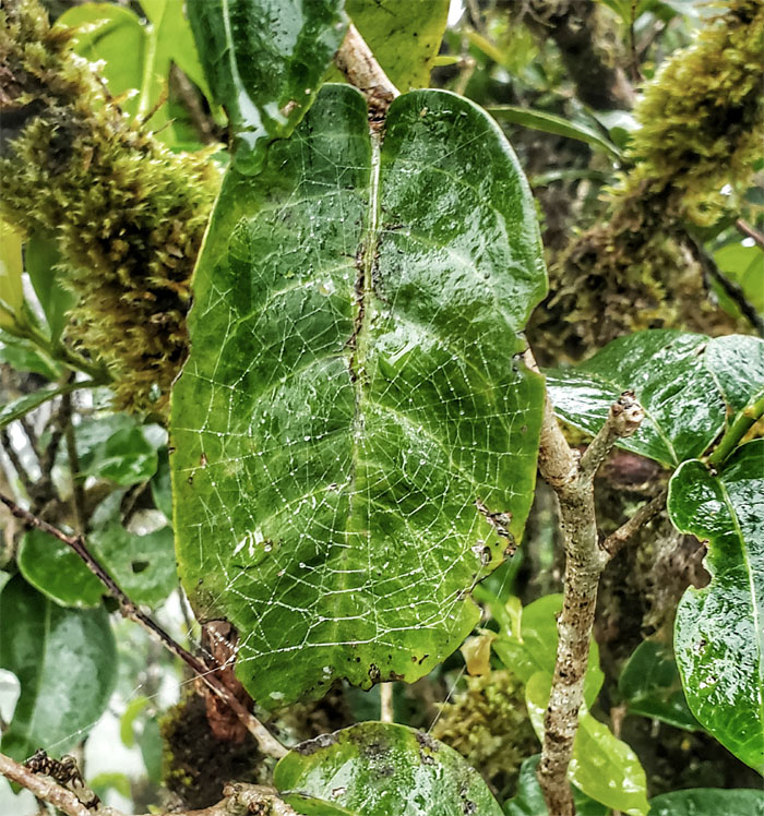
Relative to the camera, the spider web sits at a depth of 0.209 metres.
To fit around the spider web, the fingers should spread 0.078 metres.
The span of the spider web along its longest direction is 0.131 metres.
